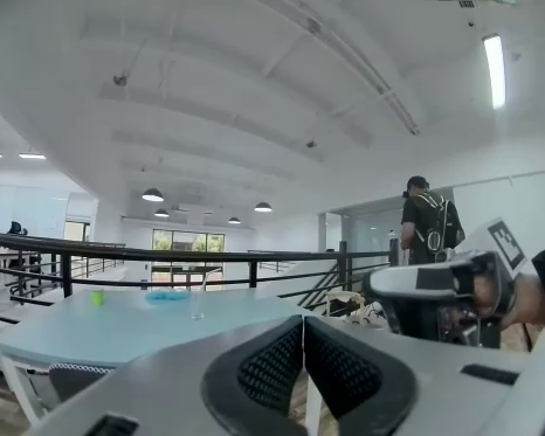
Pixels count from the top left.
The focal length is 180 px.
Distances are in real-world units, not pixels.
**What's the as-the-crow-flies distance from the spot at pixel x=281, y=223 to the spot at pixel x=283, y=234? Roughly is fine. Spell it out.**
Forty-six centimetres.

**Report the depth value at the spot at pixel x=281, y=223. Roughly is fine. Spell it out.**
Seven hundred twenty-three centimetres.

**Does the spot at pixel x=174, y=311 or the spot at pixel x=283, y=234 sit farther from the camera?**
The spot at pixel x=283, y=234.

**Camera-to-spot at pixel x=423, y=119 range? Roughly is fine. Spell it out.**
Two hundred fifty-four centimetres.

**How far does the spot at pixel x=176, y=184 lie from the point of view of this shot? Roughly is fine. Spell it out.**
Six hundred seventy-five centimetres.

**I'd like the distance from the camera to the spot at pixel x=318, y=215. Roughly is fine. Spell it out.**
Five hundred sixty-one centimetres.

